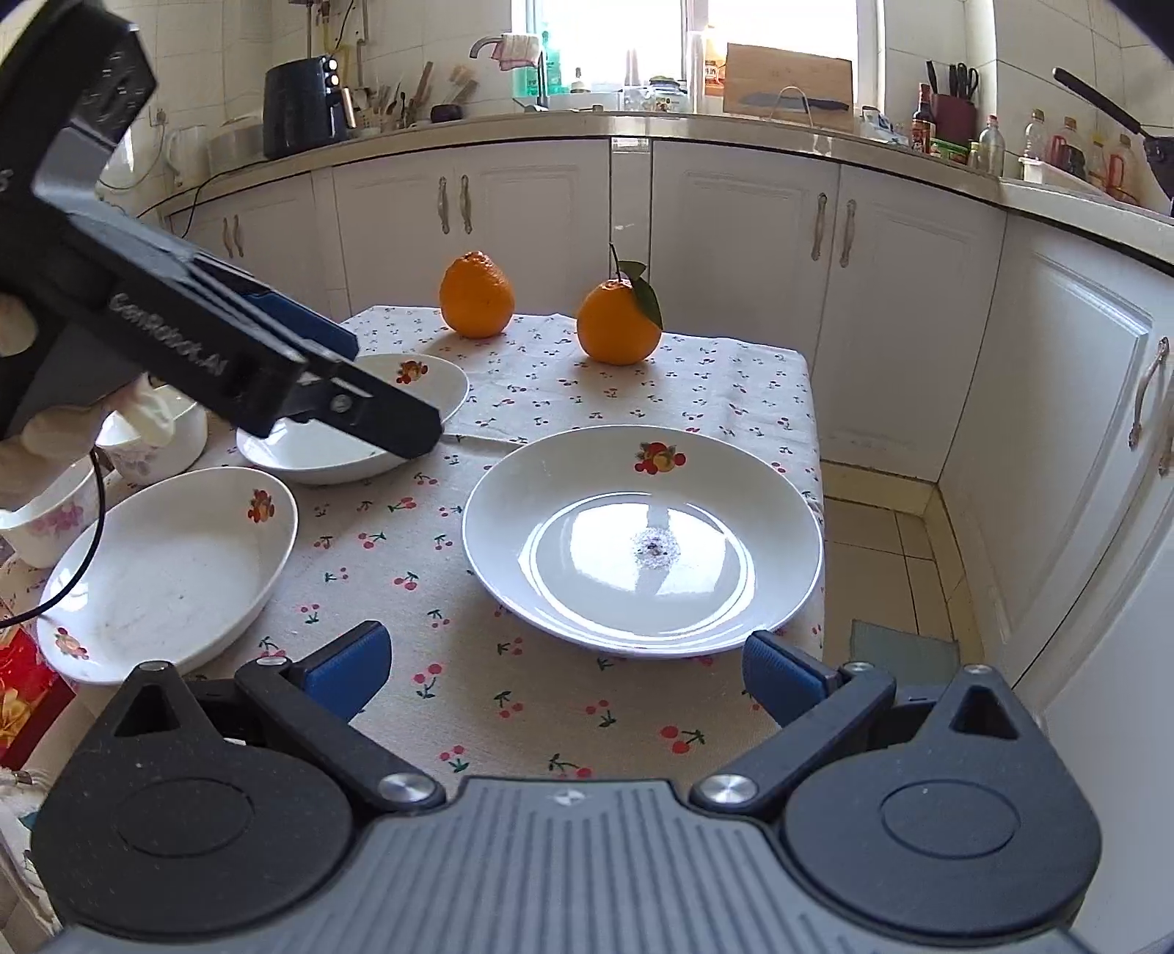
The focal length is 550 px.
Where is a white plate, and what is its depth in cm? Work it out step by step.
Pixel: (625, 538)
Endpoints: (464, 541), (822, 541)
Size in pixels = 822 - 464 = 358 px
Physical size ≈ 17.2 cm
Depth = focal length × physical size / size in pixels = 550 × 17.2 / 358 = 26.4 cm
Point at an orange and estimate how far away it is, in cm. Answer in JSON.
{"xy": [475, 289], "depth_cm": 52.5}
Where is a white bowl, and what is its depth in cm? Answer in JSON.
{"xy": [189, 561], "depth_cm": 27.1}
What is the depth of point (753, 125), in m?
0.791
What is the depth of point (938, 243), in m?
0.805
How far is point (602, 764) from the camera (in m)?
0.193
